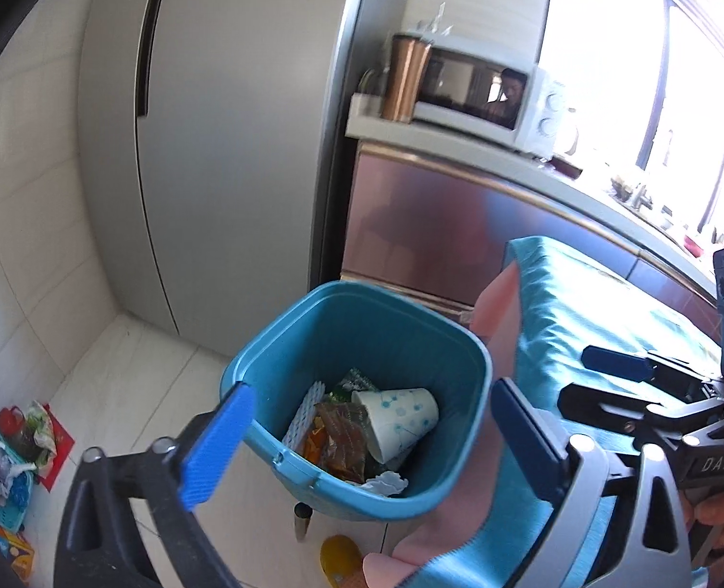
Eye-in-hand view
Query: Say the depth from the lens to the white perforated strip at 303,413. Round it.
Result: 33 cm
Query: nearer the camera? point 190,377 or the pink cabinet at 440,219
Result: the pink cabinet at 440,219
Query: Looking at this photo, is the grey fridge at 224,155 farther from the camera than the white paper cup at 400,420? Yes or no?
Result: yes
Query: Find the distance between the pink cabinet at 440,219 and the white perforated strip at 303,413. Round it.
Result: 46 cm
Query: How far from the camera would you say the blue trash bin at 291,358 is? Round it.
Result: 29 cm
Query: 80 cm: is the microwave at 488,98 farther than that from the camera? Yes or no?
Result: no
